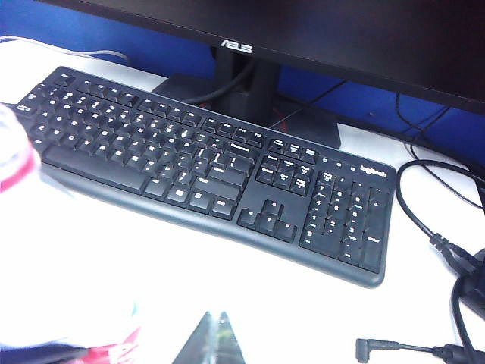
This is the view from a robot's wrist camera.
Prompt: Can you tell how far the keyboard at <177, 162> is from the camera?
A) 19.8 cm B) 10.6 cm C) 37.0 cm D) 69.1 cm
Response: C)

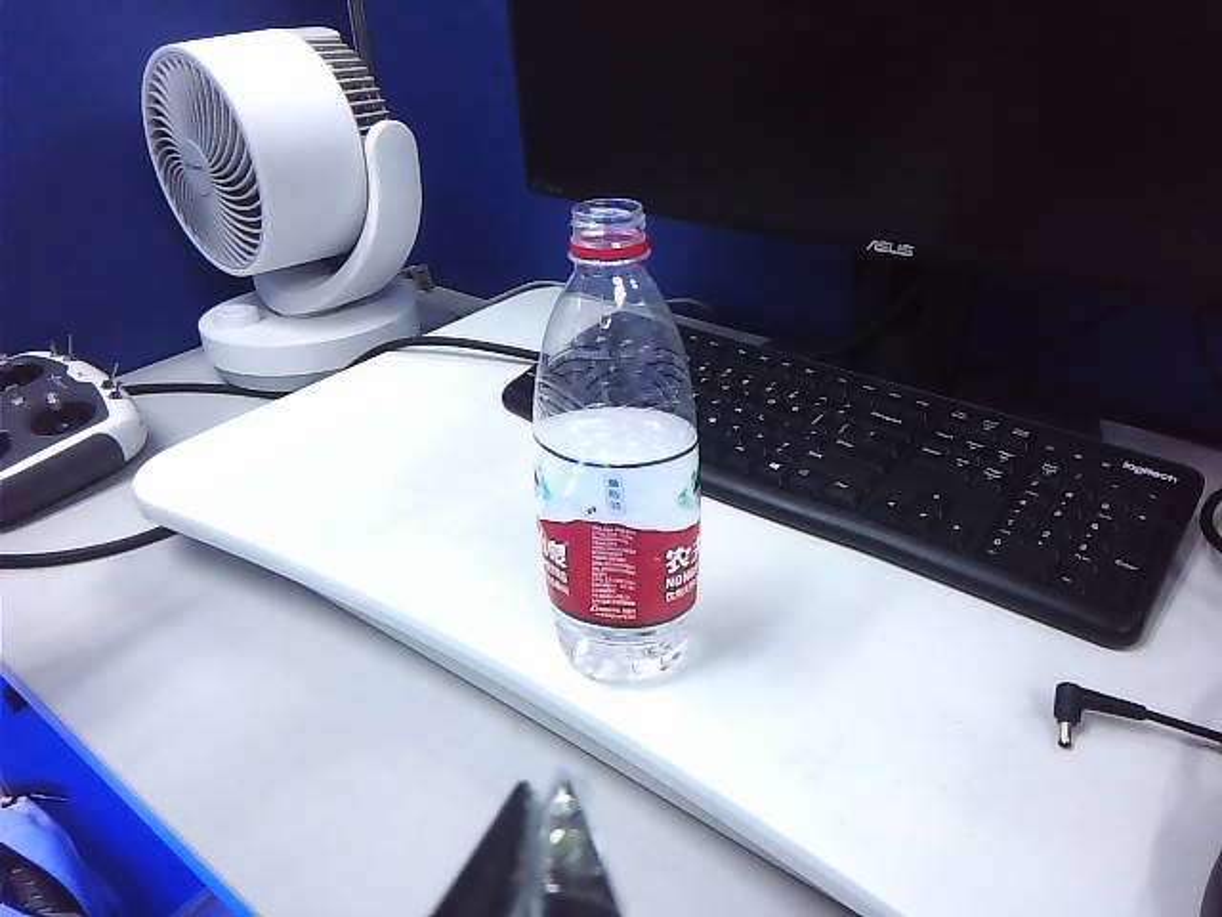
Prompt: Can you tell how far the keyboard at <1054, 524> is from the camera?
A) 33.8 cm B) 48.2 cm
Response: B)

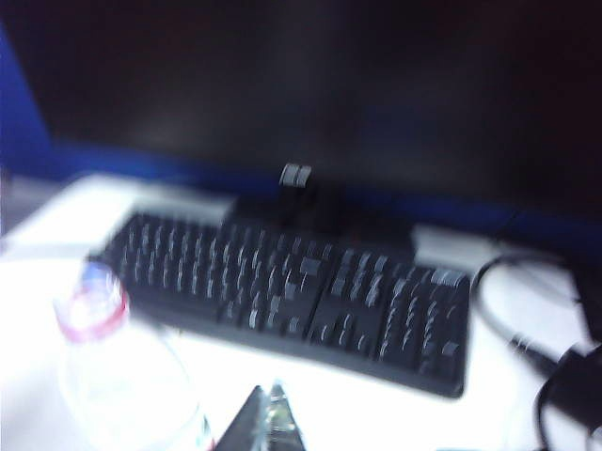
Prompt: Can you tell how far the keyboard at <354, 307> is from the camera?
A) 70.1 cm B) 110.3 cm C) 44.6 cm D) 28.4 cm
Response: C)

